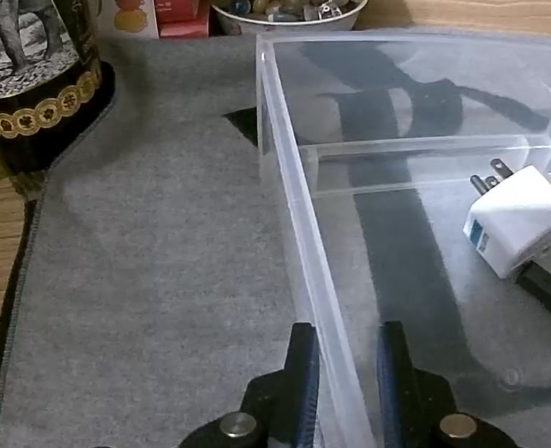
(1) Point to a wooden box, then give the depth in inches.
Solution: I can't find the wooden box in this picture.
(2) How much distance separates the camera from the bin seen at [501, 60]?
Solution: Maybe 7.0 inches.
